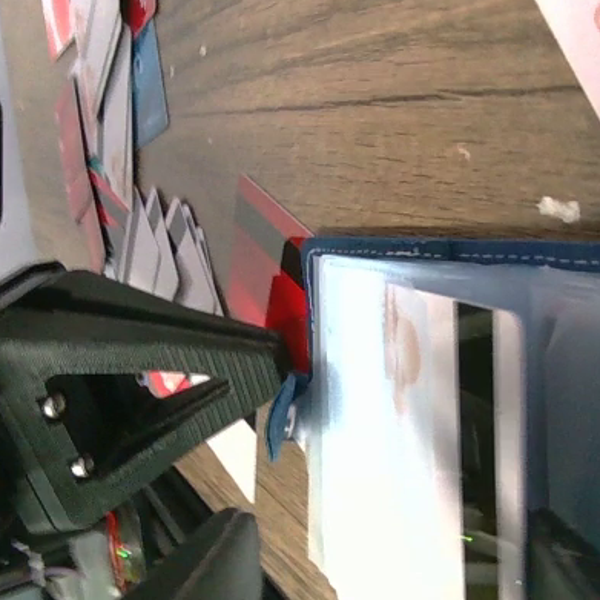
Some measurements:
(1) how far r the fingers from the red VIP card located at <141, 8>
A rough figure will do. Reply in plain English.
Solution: From the end effector fingertips to the red VIP card located at <141, 8> it is 25 cm.
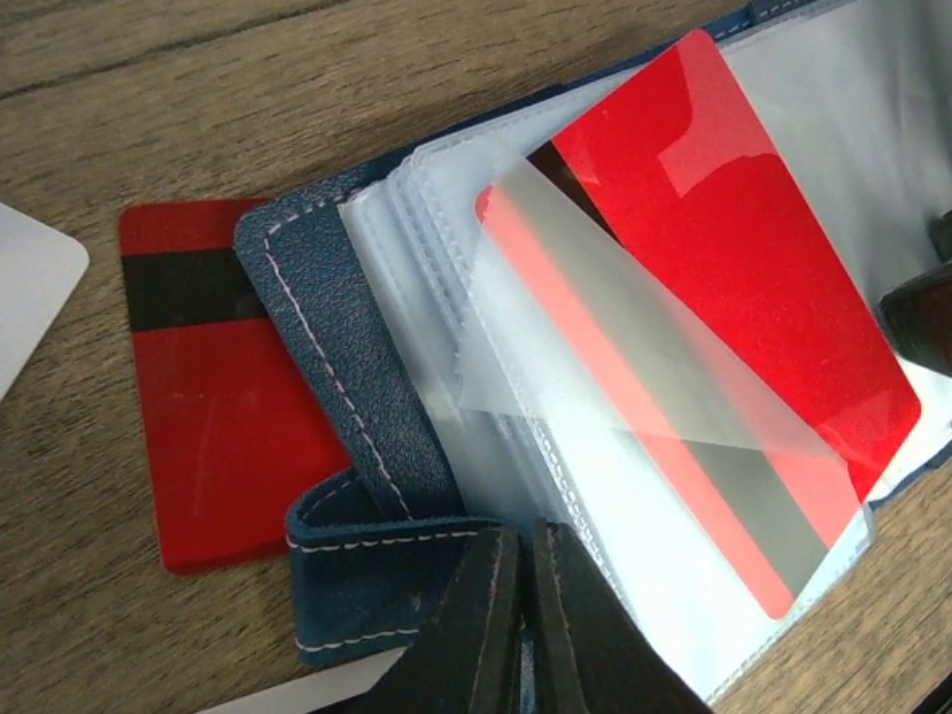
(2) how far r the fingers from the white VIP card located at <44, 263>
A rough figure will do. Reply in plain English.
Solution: From the end effector fingertips to the white VIP card located at <44, 263> it is 8 cm.
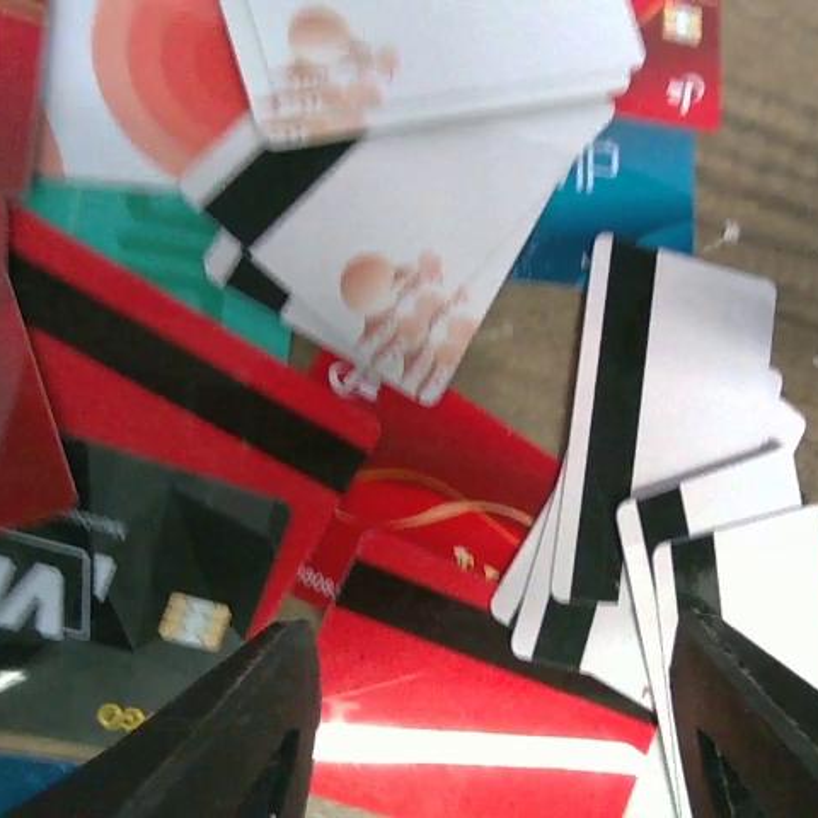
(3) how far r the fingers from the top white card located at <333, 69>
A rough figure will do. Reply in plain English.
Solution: From the end effector fingertips to the top white card located at <333, 69> it is 12 cm.
